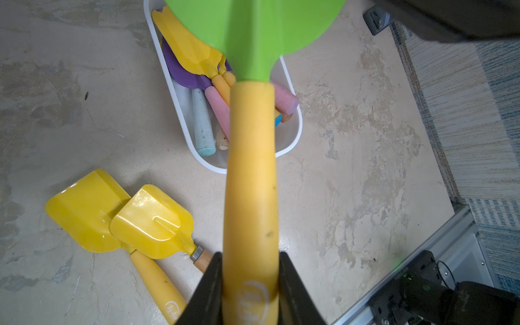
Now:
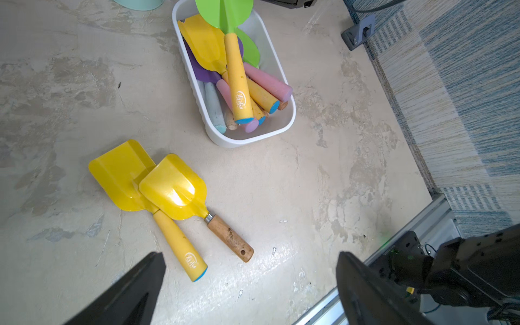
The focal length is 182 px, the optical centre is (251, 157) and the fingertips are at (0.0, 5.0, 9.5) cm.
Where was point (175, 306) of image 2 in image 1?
out of view
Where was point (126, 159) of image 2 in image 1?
[94, 192]
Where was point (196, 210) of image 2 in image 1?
[181, 246]
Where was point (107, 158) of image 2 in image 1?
[71, 192]
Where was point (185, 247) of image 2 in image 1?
[165, 294]
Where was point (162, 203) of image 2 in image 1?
[139, 242]
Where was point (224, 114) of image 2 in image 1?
[214, 131]
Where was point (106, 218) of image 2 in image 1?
[75, 260]
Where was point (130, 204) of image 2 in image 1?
[102, 244]
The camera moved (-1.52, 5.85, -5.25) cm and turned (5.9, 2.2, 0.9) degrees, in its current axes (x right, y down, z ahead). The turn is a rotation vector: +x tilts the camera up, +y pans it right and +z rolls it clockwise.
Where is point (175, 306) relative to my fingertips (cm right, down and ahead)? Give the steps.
Match in image 1: out of view, so can't triangulate
Depth by eye ~ 24.7 cm
Right of the camera ~ -10.3 cm
Down from the camera ~ 19.0 cm
From the fingertips = (right, down, depth) - fingertips = (-10.3, 19.0, 24.7) - (0.0, 5.0, 9.5) = (-10.3, 14.0, 15.2) cm
Between the fingers? no
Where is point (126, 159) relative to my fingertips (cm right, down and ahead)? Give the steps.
Match in image 1: (94, 192)
Lens distortion: small
Corrected for the turn = (94, 192) rotated by (-5.9, -2.2, -0.9) degrees = (78, 216)
Shift in y = 216 - 159 = 57 px
Pixels from centre = 216 - 157 = 59 px
Depth = (focal length * move down - pixels from centre * move ahead) / shift = (182 * 5.85 - 59 * (-5.25)) / 57 = (1064.7 - (-309.75)) / 57 = 1374.45 / 57 = 24.1 cm
Right of the camera = (x - centre x) * depth / focal length = (126 - 251) * 24.1 / 182 = -16.6 cm
Down from the camera = (y - centre y) * depth / focal length = (159 - 157) * 24.1 / 182 = 0.3 cm
From the fingertips = (right, down, depth) - fingertips = (-16.6, 0.3, 24.1) - (0.0, 5.0, 9.5) = (-16.6, -4.7, 14.6) cm
Between the fingers? no
